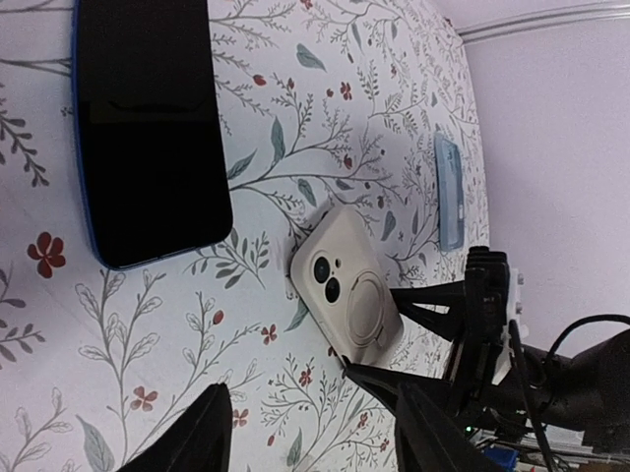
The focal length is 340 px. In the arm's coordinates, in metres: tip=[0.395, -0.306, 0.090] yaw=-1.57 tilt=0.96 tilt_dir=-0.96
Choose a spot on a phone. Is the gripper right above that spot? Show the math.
Phone: at (150, 147)
Where the gripper would land: (181, 343)
Gap right in the picture ≈ -0.021 m
Gap up in the picture ≈ 0.091 m
Picture right, in the arm's axes = (cos(yaw), sin(yaw)) = (cos(-1.57), sin(-1.57)) = (0.001, -1.000)
Picture up, in the arm's axes = (-sin(yaw), cos(yaw)) = (1.000, 0.001)
Move = gap right * picture right + gap up * picture up = -0.021 * (0.001, -1.000) + 0.091 * (1.000, 0.001) = (0.091, 0.021) m
Target = tip + move = (0.395, -0.306) + (0.091, 0.021) = (0.486, -0.285) m
Distance to move = sqrt(0.091^2 + 0.021^2) = 0.093 m
Lined up (within 0.02 m)? 0.093 >= 0.02, so no
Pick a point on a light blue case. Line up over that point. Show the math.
Light blue case: at (447, 152)
Where the gripper would land: (181, 343)
Gap right in the picture ≈ 0.360 m
Gap up in the picture ≈ 0.173 m
Picture right, in the arm's axes = (cos(yaw), sin(yaw)) = (cos(-1.57), sin(-1.57)) = (0.001, -1.000)
Picture up, in the arm's axes = (-sin(yaw), cos(yaw)) = (1.000, 0.001)
Move = gap right * picture right + gap up * picture up = 0.360 * (0.001, -1.000) + 0.173 * (1.000, 0.001) = (0.173, -0.360) m
Target = tip + move = (0.395, -0.306) + (0.173, -0.360) = (0.568, -0.666) m
Distance to move = sqrt(0.173^2 + (-0.360)^2) = 0.399 m
Already lined up (within 0.02 m)? 0.399 >= 0.02, so no
